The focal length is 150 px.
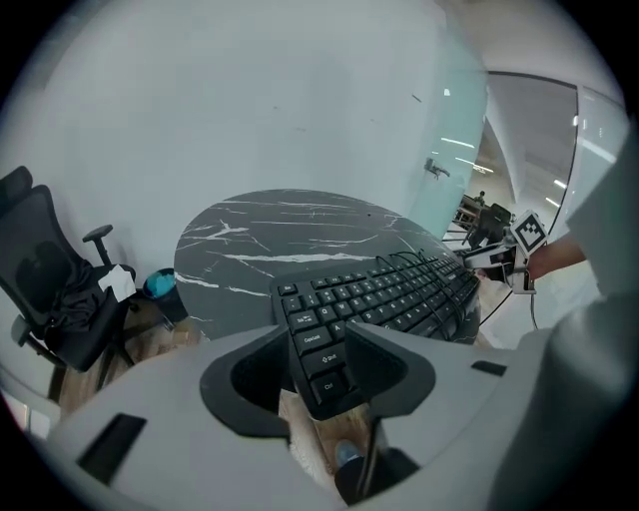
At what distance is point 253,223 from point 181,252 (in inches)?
6.67

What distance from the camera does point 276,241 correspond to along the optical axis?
0.956ft

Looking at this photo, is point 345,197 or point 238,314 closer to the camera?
point 238,314

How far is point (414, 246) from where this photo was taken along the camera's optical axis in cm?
39.1

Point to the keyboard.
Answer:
(328, 349)

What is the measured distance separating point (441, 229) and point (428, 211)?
1.352ft

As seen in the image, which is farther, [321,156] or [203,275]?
[321,156]

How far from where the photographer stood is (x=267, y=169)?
0.609m

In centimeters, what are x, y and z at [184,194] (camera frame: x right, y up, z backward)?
(-60.8, 26.9, -52.4)

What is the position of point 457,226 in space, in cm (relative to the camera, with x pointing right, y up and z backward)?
(369.2, 72.0, -312.0)

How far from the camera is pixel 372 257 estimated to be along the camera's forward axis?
0.299 m

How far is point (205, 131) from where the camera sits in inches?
16.66

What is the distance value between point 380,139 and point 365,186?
0.281m

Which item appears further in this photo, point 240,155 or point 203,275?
point 240,155

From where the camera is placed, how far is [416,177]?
33.69 inches

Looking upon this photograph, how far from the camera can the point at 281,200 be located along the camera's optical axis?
0.522 metres

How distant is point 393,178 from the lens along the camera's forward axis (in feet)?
2.728

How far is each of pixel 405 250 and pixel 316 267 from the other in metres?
0.258
